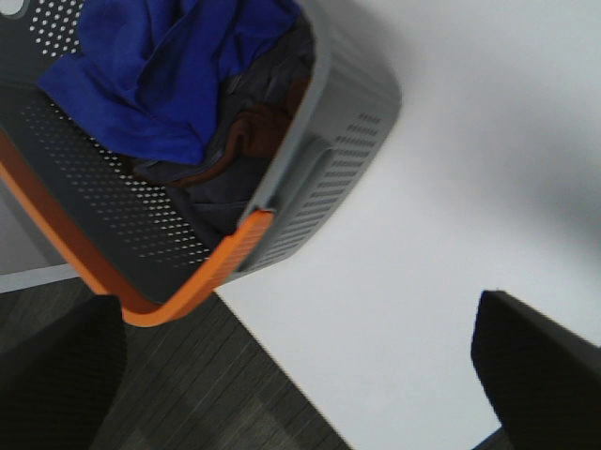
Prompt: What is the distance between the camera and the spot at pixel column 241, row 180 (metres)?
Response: roughly 0.441 m

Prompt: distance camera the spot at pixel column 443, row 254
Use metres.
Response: roughly 0.415 m

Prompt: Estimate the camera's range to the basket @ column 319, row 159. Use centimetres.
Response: roughly 32.4 cm

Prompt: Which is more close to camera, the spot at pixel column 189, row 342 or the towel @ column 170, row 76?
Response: the towel @ column 170, row 76

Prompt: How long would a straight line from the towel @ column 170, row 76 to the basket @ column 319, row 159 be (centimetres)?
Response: roughly 19.8 cm

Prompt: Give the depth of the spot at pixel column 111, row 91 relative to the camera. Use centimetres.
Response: roughly 46.7 cm

